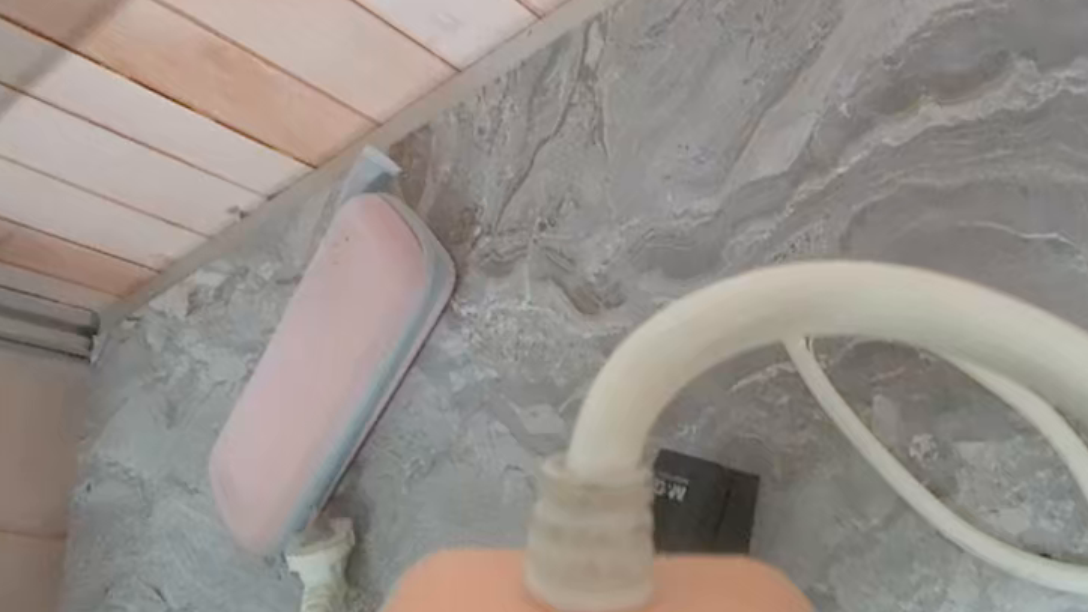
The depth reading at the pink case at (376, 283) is 49.0 centimeters.
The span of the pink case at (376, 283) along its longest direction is 17.5 centimeters.
